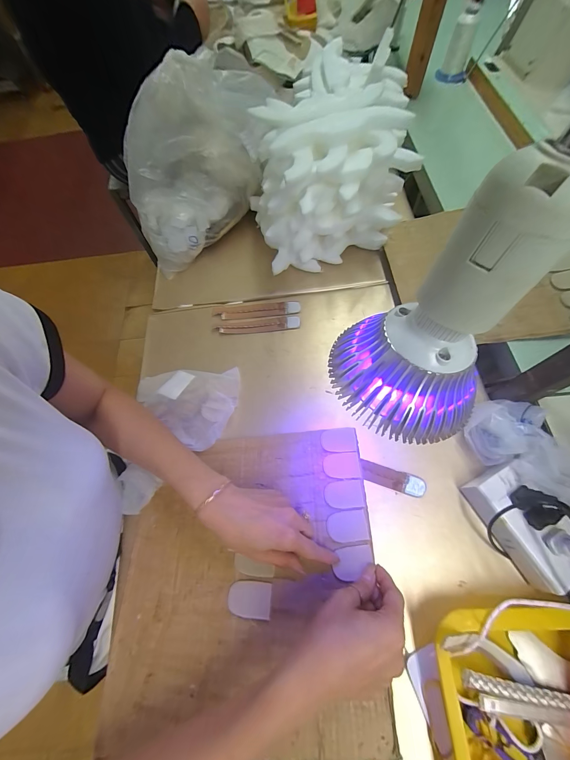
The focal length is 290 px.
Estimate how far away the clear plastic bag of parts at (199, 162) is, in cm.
50.4
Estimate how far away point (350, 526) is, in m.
0.343
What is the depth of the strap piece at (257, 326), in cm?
49.0
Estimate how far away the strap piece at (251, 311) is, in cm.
50.5
